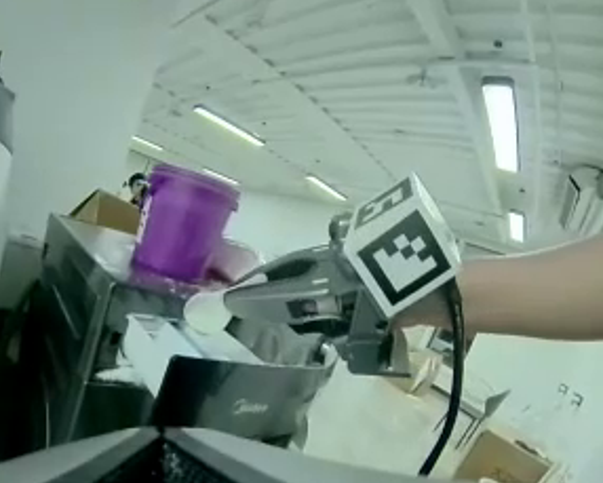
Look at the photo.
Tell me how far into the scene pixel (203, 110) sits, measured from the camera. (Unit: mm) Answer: About 4004 mm.
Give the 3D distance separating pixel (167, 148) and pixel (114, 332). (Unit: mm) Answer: The distance is about 5623 mm.
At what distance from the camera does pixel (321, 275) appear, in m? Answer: Roughly 0.285 m from the viewpoint.
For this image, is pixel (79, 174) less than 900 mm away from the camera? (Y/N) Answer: N
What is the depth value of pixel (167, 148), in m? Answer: It's roughly 5.239 m from the lens.
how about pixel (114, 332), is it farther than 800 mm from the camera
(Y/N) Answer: N
